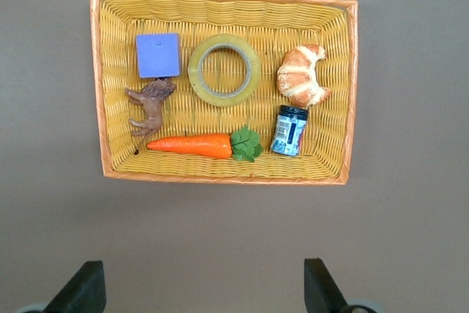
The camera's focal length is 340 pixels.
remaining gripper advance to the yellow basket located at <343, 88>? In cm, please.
Close to 37.4 cm.

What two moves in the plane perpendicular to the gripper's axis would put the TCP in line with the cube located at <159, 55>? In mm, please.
The sideways and vertical offset from the gripper's axis to the cube located at <159, 55> is 87 mm left and 145 mm up.

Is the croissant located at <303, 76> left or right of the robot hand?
The croissant located at <303, 76>? right.

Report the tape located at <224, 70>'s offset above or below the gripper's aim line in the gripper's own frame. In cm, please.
The up/down offset of the tape located at <224, 70> from the tool axis, in the gripper's own frame, is 12.9 cm up.

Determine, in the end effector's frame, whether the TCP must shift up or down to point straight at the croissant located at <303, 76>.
To aim directly at the croissant located at <303, 76>, the end effector must shift, in its own frame, up.

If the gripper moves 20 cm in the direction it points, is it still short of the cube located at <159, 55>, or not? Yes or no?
Yes

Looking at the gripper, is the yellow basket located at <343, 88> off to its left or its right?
From what I can see, right.

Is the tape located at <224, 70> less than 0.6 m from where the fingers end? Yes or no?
Yes

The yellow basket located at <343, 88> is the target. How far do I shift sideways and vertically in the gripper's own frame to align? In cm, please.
Move the gripper 19.4 cm right and 9.9 cm up.

